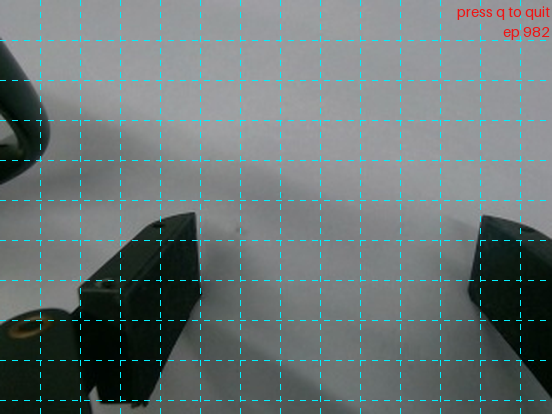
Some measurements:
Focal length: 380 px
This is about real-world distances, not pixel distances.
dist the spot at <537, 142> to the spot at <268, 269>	10 centimetres
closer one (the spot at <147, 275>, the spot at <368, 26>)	The spot at <147, 275>
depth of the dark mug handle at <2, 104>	8 centimetres
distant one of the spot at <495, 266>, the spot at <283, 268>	The spot at <283, 268>
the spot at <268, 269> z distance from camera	10 centimetres
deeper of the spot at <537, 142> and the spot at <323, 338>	The spot at <537, 142>
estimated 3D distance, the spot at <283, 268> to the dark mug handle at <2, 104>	7 centimetres
